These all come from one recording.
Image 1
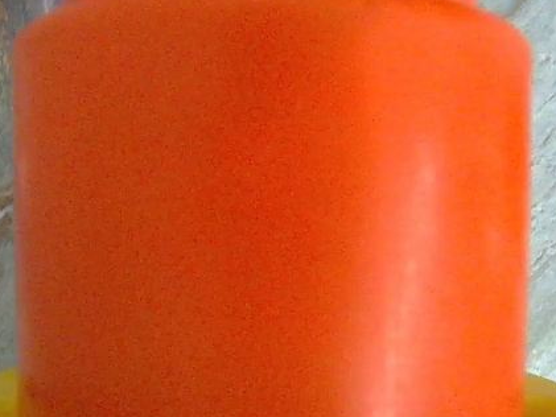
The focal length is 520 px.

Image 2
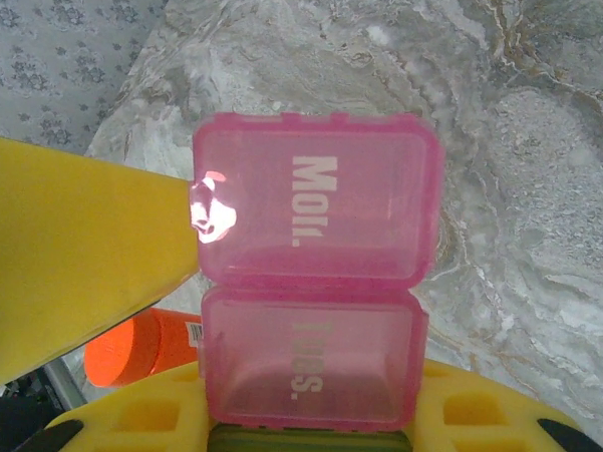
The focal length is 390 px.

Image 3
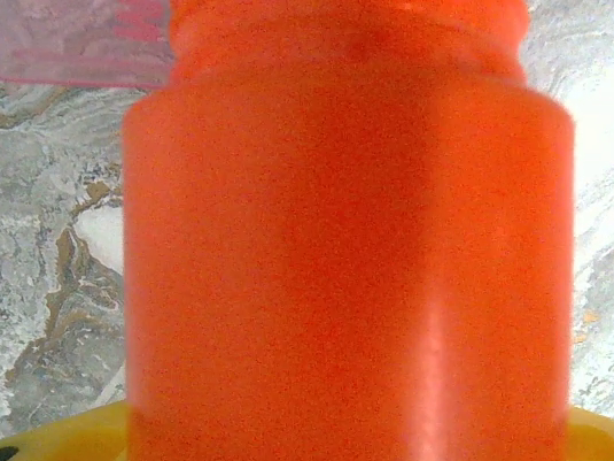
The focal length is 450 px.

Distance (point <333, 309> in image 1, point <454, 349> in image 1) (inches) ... 0.5
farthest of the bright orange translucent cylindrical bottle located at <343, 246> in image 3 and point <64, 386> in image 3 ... point <64, 386> in image 3
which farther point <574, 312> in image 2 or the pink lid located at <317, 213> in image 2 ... point <574, 312> in image 2
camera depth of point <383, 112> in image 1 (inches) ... 1.8
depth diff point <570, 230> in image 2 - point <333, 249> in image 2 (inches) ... 5.9
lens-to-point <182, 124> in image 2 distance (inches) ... 18.9
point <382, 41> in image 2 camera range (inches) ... 13.4
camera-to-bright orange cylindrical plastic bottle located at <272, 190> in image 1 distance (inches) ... 1.8
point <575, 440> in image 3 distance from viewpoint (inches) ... 2.5
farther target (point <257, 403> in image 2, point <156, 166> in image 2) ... point <156, 166> in image 2
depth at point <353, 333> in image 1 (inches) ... 1.8
